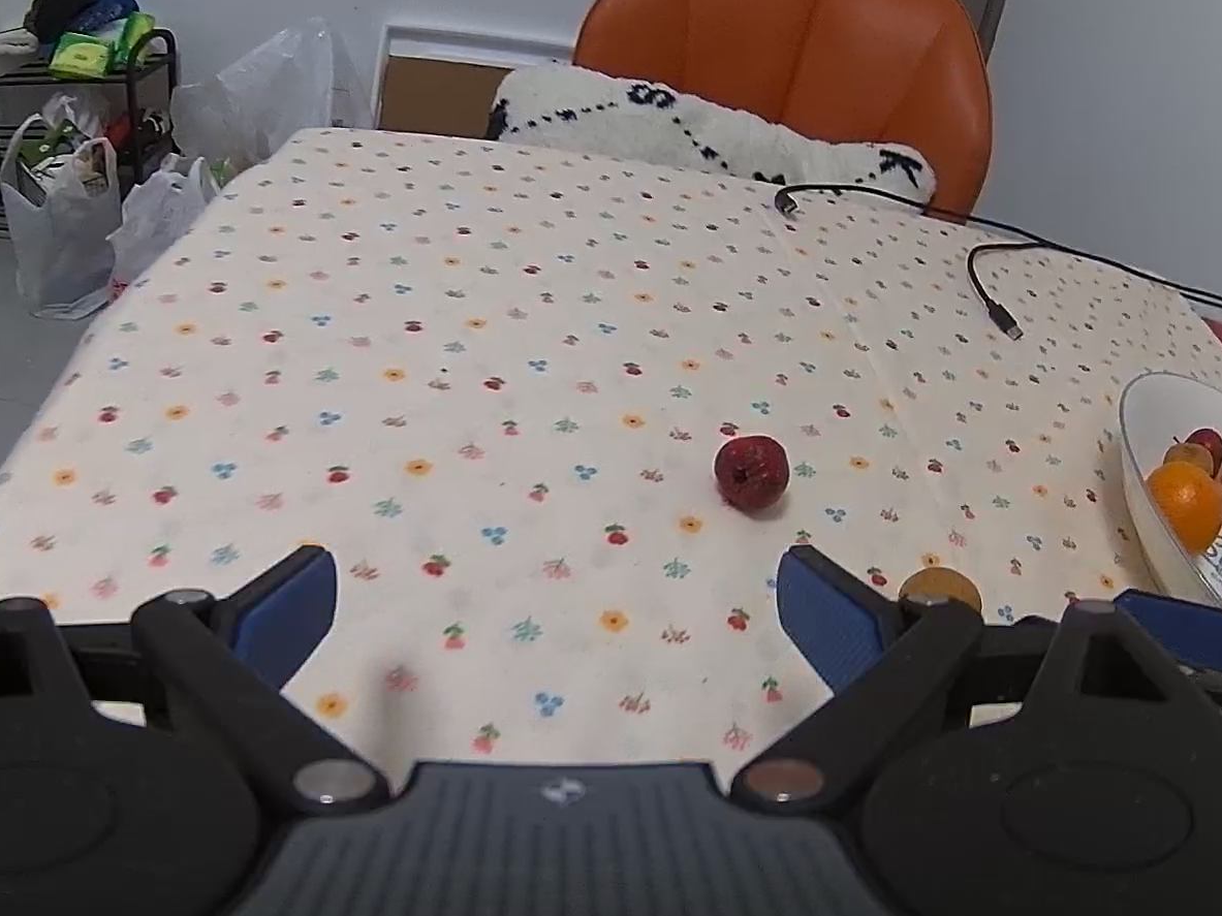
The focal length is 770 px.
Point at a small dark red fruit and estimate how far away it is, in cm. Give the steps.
Position in the image: (752, 472)
Opposite edges: (714, 476), (789, 476)
Size in pixels = 789 - 714 = 75 px
Actual size: about 2.5 cm
Distance = focal length * actual size / size in pixels = 770 * 2.5 / 75 = 25.7 cm
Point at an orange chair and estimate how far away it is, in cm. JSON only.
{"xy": [786, 26], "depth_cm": 78.9}
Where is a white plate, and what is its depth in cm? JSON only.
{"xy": [1139, 418], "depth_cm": 27.9}
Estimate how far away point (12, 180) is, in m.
1.297
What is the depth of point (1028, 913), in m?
0.038
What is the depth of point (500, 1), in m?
1.484
